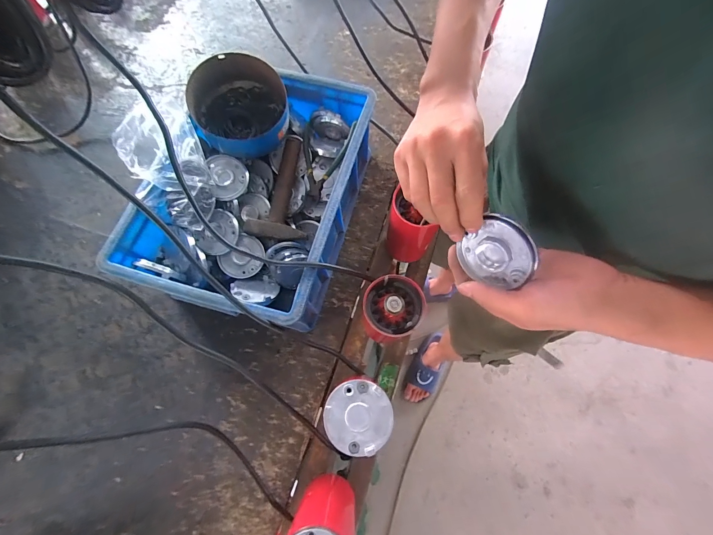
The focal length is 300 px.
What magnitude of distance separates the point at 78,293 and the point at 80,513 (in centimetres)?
35.7

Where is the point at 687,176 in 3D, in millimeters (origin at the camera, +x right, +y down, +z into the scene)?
(219, -60, 201)

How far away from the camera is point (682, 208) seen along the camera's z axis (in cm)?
20.8

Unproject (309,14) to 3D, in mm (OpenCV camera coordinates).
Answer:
(-119, -648, 778)

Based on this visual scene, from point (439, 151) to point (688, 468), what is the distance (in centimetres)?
180.5

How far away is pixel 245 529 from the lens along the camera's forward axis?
44.6cm

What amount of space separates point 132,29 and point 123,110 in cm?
23.8

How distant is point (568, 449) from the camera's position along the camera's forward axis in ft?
3.909

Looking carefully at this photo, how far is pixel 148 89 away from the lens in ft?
2.286

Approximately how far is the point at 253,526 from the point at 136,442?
0.752ft

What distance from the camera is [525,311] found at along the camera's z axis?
10.09 inches

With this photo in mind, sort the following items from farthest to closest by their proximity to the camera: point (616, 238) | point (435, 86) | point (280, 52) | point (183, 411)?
point (280, 52)
point (183, 411)
point (435, 86)
point (616, 238)

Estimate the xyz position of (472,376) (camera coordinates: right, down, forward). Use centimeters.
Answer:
(47.3, 44.4, 123.9)

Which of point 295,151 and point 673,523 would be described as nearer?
point 295,151

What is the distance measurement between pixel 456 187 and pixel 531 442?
1356mm

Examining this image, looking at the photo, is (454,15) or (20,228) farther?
(20,228)

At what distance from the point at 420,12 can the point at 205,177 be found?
726 millimetres

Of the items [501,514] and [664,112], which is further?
[501,514]

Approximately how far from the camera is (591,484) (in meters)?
1.137

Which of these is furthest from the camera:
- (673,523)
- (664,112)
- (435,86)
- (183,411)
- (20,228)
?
(673,523)

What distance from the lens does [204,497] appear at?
0.461 m

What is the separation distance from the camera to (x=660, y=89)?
0.196m

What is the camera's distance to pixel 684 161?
0.655 ft
